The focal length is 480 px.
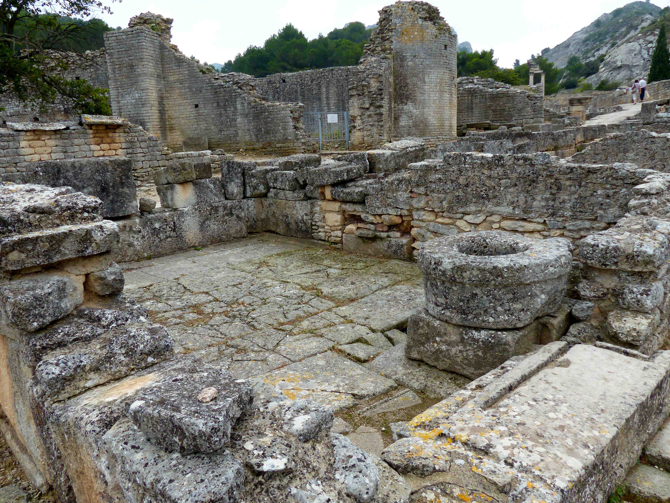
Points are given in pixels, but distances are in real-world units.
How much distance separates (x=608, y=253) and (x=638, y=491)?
1439 millimetres

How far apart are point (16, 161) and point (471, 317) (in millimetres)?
9635

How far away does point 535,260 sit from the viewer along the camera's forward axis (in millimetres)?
2802

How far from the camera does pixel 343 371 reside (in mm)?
3233

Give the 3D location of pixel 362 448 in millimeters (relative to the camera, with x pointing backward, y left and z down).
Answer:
(-2413, -140, 995)

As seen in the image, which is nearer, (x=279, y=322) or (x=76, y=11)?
(x=279, y=322)

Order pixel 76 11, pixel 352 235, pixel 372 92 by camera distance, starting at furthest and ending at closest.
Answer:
pixel 372 92 → pixel 76 11 → pixel 352 235

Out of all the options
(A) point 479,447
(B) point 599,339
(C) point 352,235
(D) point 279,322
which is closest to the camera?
(A) point 479,447

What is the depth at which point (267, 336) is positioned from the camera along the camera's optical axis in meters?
3.90

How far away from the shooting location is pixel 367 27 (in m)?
64.0

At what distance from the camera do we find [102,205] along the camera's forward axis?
2.16m

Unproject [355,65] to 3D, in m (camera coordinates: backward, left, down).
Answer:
(-29.62, -1.27, -11.57)

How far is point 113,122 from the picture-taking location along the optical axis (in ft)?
34.0

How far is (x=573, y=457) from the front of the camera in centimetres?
164

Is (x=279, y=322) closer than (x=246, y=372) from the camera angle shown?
No

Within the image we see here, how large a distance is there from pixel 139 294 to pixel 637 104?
2990 centimetres

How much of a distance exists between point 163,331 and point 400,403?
1462 mm

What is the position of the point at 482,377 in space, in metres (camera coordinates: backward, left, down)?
(-2.41, -0.75, 0.64)

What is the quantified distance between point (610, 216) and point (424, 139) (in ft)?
52.8

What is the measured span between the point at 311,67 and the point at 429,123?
1053 inches

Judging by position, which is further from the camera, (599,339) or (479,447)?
(599,339)

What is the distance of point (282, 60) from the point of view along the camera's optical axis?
43.9 metres

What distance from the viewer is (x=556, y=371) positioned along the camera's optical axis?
7.50 ft
